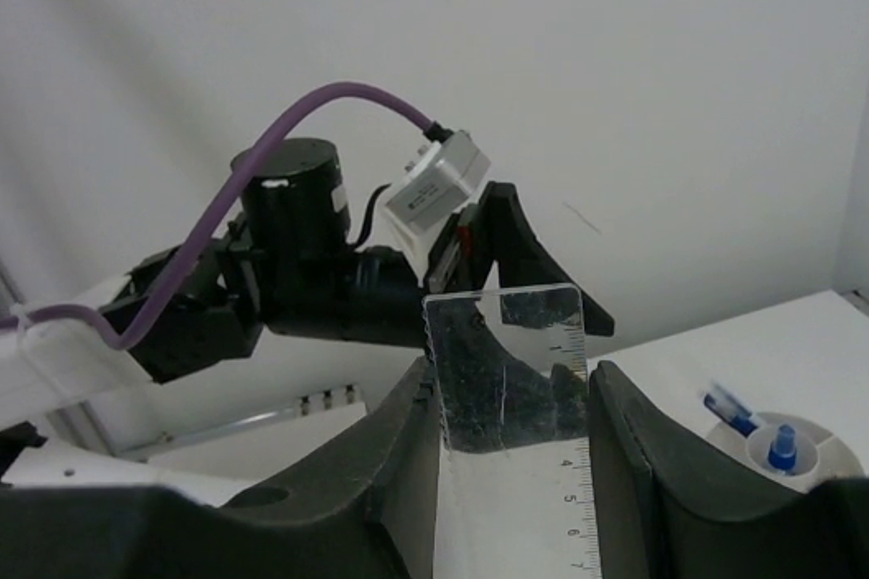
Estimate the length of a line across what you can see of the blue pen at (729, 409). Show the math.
True size ≈ 5.4 cm
Endpoints: (709, 393), (754, 429)
Size in the image = sqrt((754 - 709)^2 + (429 - 393)^2) = 58 px
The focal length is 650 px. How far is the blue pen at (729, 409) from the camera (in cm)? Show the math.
Distance from the camera = focal length * true size / size in the image = 650 * 5.4 / 58 = 60.5 cm
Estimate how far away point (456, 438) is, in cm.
14.5
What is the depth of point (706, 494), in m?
0.073
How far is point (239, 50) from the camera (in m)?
0.666
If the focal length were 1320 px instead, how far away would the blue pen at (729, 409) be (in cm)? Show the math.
Distance from the camera = focal length * true size / size in the image = 1320 * 5.4 / 58 = 122.9 cm
